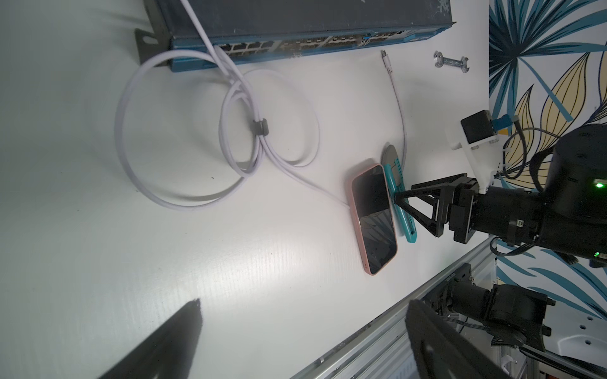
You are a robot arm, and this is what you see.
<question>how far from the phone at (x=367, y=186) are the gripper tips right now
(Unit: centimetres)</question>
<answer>23.6</answer>
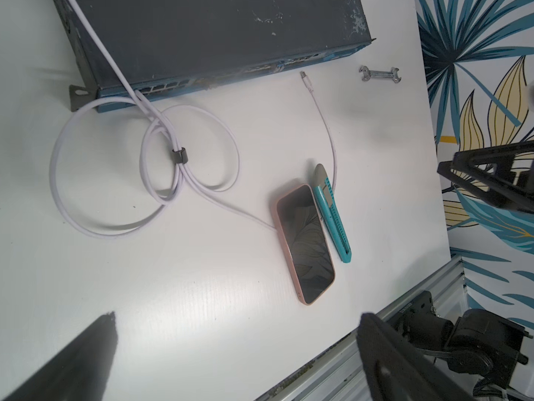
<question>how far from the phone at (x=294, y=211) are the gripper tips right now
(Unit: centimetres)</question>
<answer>26.2</answer>
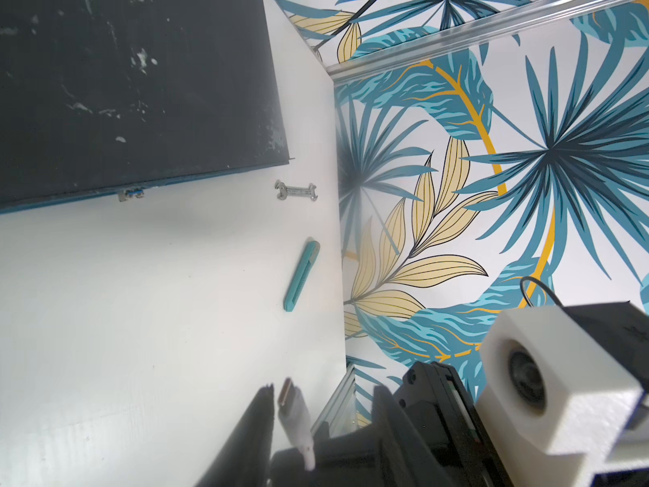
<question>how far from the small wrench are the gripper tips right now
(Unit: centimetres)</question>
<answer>38.8</answer>
